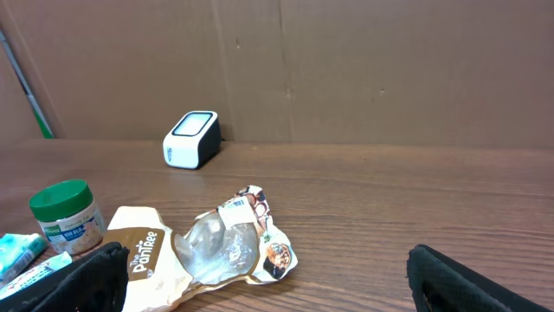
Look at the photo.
Input: Which of the gripper's sides, left or right, faces the snack packet at (234, 248) from the wrist camera's view? Return JSON.
Output: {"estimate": "left"}
Input: Does the jar at (64, 208) appear somewhere other than left of the photo's centre? Return JSON.
Output: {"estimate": "no"}
